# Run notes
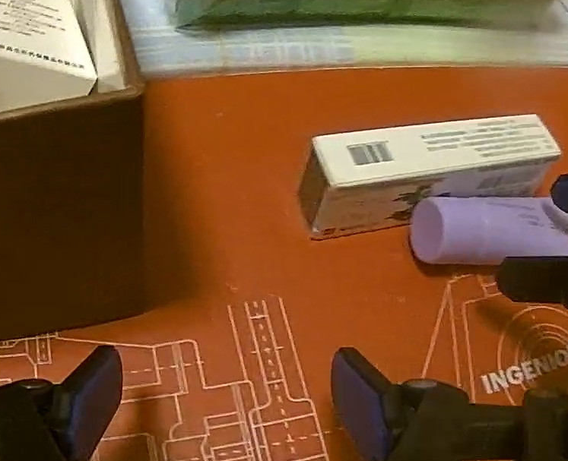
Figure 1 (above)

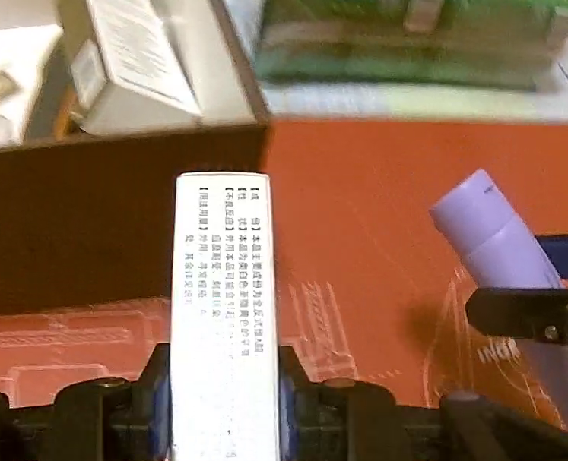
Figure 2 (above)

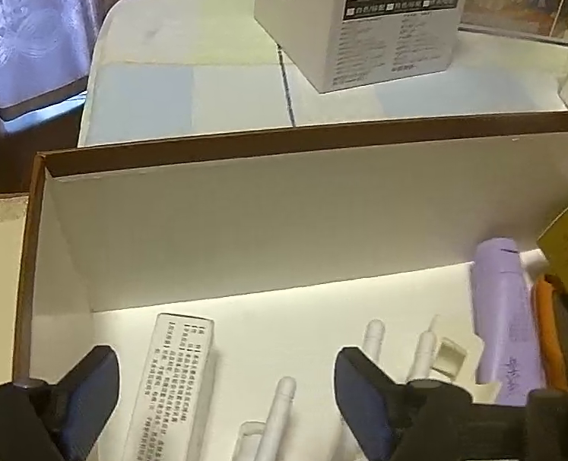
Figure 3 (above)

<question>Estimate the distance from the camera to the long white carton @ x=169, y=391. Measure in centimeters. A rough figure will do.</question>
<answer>About 23 cm.</answer>
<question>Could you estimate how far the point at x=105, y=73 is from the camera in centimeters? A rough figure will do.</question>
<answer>About 44 cm.</answer>
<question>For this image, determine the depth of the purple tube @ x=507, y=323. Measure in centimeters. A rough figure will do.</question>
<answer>About 29 cm.</answer>
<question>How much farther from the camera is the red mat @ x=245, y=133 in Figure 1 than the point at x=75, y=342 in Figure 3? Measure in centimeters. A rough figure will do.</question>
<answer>4 cm.</answer>
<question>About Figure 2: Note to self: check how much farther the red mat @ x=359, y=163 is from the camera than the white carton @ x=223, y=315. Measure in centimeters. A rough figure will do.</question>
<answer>About 23 cm.</answer>
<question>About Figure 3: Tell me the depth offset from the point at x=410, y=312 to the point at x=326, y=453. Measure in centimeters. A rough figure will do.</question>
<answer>About -6 cm.</answer>
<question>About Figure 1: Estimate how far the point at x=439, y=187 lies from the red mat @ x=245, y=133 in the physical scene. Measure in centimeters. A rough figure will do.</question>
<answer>About 10 cm.</answer>
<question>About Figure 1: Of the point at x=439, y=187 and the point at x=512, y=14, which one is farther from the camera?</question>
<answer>The point at x=512, y=14.</answer>
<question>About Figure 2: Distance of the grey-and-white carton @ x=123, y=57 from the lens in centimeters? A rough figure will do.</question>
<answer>About 30 cm.</answer>
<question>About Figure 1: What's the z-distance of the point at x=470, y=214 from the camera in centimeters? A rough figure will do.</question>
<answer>About 23 cm.</answer>
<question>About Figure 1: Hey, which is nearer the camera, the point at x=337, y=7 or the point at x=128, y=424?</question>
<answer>The point at x=128, y=424.</answer>
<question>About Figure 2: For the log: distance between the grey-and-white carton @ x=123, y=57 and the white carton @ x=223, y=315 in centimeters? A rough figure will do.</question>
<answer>About 21 cm.</answer>
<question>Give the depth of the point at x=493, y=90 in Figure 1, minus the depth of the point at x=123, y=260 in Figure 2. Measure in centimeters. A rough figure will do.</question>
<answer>8 cm.</answer>
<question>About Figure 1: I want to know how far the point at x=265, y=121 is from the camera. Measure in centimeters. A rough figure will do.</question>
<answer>About 28 cm.</answer>
